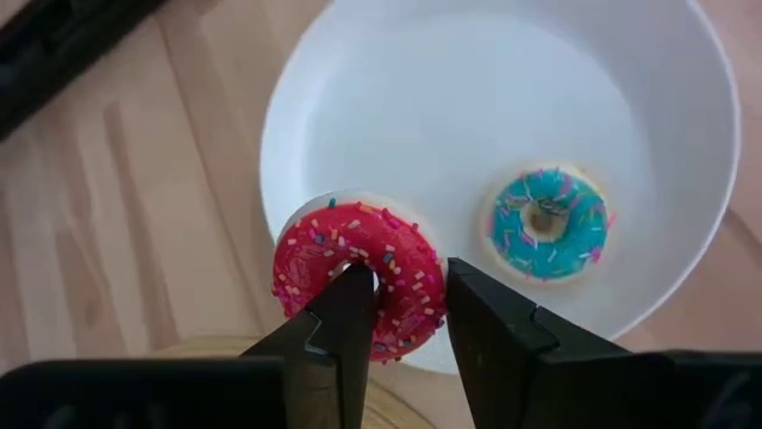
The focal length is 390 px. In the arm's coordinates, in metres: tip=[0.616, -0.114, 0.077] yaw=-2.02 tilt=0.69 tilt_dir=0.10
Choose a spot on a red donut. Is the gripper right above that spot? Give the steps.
Red donut: at (408, 279)
Where the gripper would land: (416, 278)
Offset right in the image ≈ 0.003 m
Offset up in the image ≈ -0.001 m
Image right, in the arm's axes = (cos(yaw), sin(yaw)) = (cos(-2.02), sin(-2.02)) = (-0.434, -0.901)
Image up, in the arm's axes = (-sin(yaw), cos(yaw)) = (0.901, -0.434)
Move = offset right × image right + offset up × image up = 0.003 × (-0.434, -0.901) + (-0.001) × (0.901, -0.434) = (-0.002, -0.002) m
Goal = tip + move = (0.616, -0.114) + (-0.002, -0.002) = (0.614, -0.116) m
Distance to move = √((-0.002)² + (-0.002)²) = 0.003 m
Lined up (within 0.02 m)? 0.003 < 0.02, so yes
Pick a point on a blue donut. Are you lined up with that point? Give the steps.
Blue donut: at (548, 224)
Where the gripper would land: (416, 278)
Offset right in the image ≈ 0.036 m
Offset up in the image ≈ 0.023 m
Image right, in the arm's axes = (cos(yaw), sin(yaw)) = (cos(-2.02), sin(-2.02)) = (-0.434, -0.901)
Image up, in the arm's axes = (-sin(yaw), cos(yaw)) = (0.901, -0.434)
Move = offset right × image right + offset up × image up = 0.036 × (-0.434, -0.901) + 0.023 × (0.901, -0.434) = (0.005, -0.042) m
Goal = tip + move = (0.616, -0.114) + (0.005, -0.042) = (0.621, -0.156) m
Distance to move = √(0.005² + (-0.042)²) = 0.042 m
Lined up (within 0.02 m)? 0.042 ≥ 0.02, so no
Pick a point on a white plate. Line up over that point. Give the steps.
White plate: at (393, 106)
Where the gripper would land: (416, 278)
Offset right in the image ≈ -0.032 m
Offset up in the image ≈ 0.090 m
Image right, in the arm's axes = (cos(yaw), sin(yaw)) = (cos(-2.02), sin(-2.02)) = (-0.434, -0.901)
Image up, in the arm's axes = (-sin(yaw), cos(yaw)) = (0.901, -0.434)
Move = offset right × image right + offset up × image up = -0.032 × (-0.434, -0.901) + 0.090 × (0.901, -0.434) = (0.095, -0.010) m
Goal = tip + move = (0.616, -0.114) + (0.095, -0.010) = (0.711, -0.124) m
Distance to move = √(0.095² + (-0.010)²) = 0.096 m
Already lined up (within 0.02 m)? 0.096 ≥ 0.02, so no
